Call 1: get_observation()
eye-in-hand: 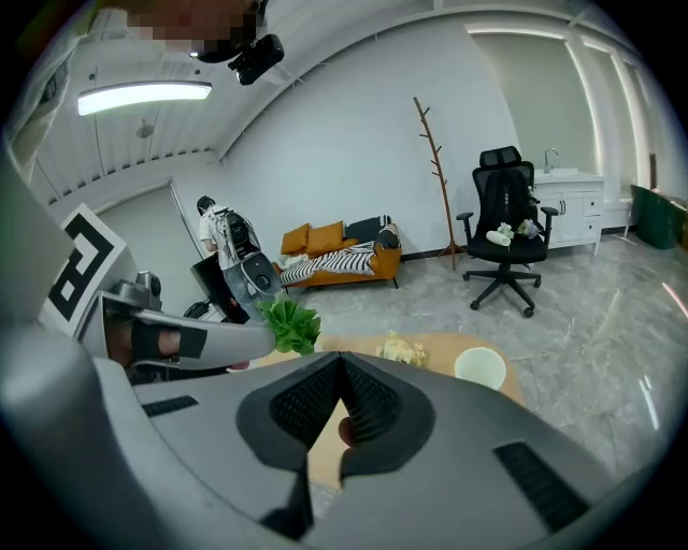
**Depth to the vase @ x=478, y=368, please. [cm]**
18

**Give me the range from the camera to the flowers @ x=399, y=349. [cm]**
42

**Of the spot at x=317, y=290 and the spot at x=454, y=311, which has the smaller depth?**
spot at x=454, y=311

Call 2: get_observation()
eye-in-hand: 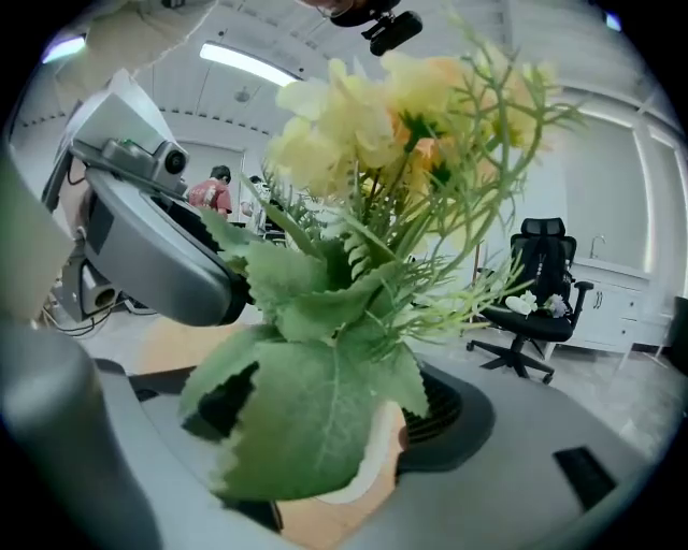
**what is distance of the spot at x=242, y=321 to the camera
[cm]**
51

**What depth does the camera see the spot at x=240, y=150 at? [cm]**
236

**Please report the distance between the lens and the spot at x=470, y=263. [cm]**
137

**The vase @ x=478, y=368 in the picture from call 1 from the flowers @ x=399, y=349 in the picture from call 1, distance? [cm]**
25

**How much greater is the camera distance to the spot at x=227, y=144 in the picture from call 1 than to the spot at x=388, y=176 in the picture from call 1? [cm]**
46

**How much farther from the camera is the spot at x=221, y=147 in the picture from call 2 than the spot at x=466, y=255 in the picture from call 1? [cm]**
49

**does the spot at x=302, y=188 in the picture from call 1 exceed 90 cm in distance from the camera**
Yes.

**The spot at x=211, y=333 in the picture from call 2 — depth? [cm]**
42

